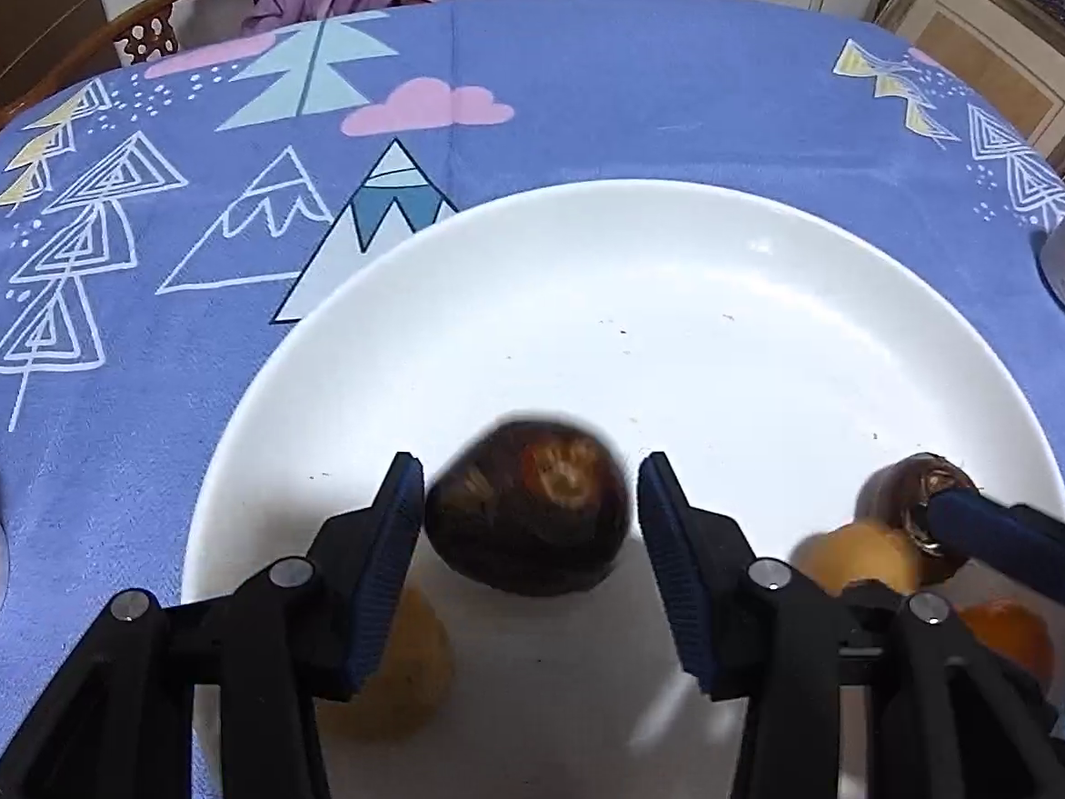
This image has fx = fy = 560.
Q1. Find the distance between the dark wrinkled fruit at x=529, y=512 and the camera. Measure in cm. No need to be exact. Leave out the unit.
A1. 12

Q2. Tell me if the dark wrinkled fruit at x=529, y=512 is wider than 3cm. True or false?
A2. true

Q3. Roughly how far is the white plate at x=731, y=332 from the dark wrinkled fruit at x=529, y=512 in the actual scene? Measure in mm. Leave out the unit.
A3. 101

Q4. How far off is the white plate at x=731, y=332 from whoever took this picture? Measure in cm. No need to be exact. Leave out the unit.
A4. 18

